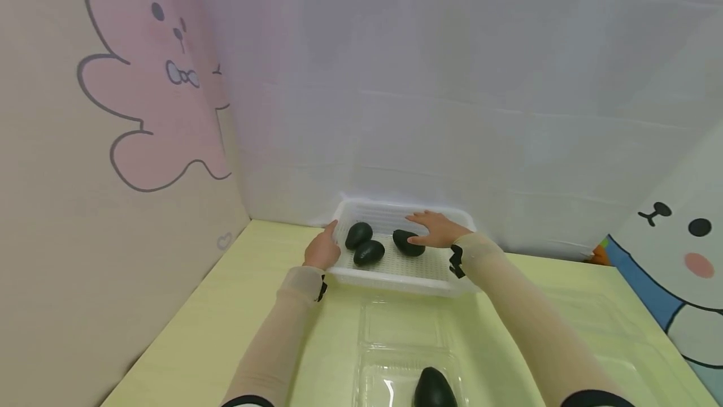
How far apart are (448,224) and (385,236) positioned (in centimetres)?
21.6

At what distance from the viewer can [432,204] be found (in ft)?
2.196

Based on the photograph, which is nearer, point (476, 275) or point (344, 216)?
point (476, 275)

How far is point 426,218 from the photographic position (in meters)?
0.572

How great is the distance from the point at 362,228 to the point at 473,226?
281 millimetres

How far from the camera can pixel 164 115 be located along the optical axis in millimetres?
450

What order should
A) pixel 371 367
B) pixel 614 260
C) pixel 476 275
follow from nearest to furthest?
pixel 476 275
pixel 371 367
pixel 614 260

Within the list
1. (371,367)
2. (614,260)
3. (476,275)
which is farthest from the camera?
(614,260)

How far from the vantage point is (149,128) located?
436 mm

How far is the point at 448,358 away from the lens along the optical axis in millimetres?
495

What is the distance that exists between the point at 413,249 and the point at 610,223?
488 millimetres

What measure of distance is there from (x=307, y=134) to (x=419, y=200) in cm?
32.6

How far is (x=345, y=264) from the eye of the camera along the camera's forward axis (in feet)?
2.156

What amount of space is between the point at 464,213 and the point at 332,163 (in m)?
0.355

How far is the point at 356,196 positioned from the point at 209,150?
1.160ft

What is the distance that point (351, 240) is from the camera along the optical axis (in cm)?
68.8

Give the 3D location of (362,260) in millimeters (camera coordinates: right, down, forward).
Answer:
(-2, 149, 634)

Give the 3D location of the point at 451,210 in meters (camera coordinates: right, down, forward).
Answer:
(0.219, 0.021, 0.667)

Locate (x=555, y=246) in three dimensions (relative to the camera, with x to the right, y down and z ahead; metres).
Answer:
(0.506, 0.127, 0.710)

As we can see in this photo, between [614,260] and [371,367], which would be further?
[614,260]

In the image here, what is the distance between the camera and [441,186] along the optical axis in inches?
25.60

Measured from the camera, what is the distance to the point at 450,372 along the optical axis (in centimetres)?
47.0
